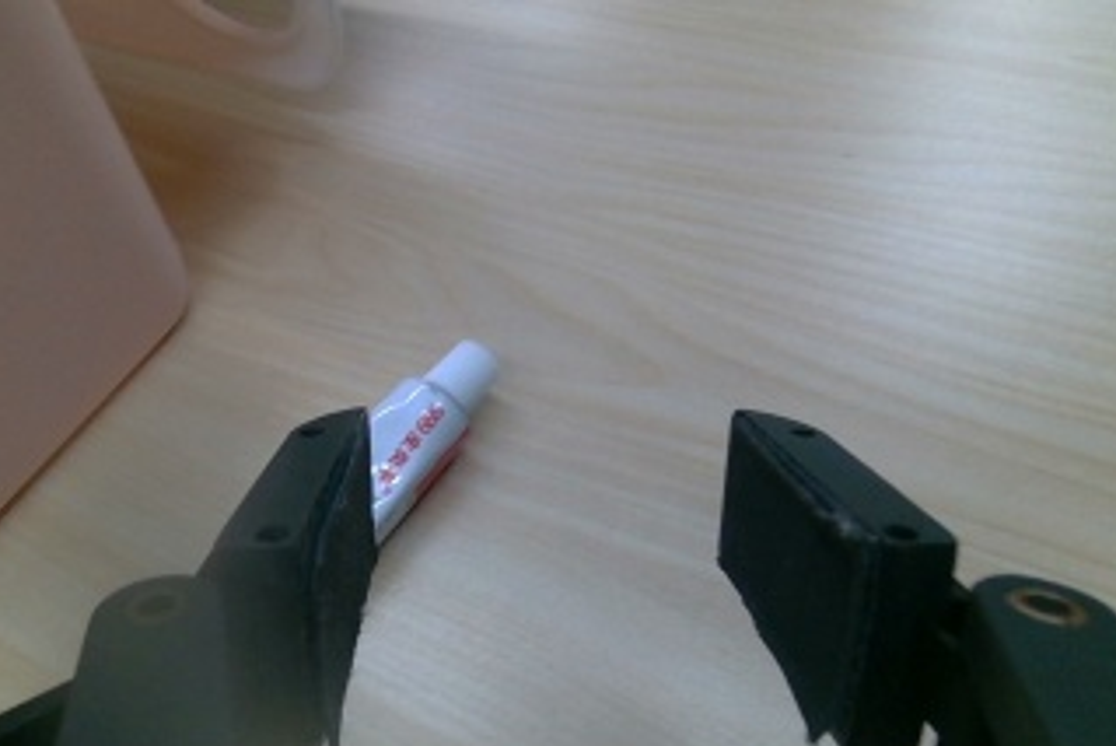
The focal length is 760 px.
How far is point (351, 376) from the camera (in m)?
0.211
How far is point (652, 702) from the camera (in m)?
0.156
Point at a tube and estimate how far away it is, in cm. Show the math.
Location: (432, 436)
Edge pixels: (378, 405), (449, 461)
Size in pixels = sqrt((449 - 378)**2 + (461 - 405)**2) = 90 px
Real size ~ 2.2 cm
Depth = focal length * real size / size in pixels = 760 * 2.2 / 90 = 18.6 cm
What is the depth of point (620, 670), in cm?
16.0
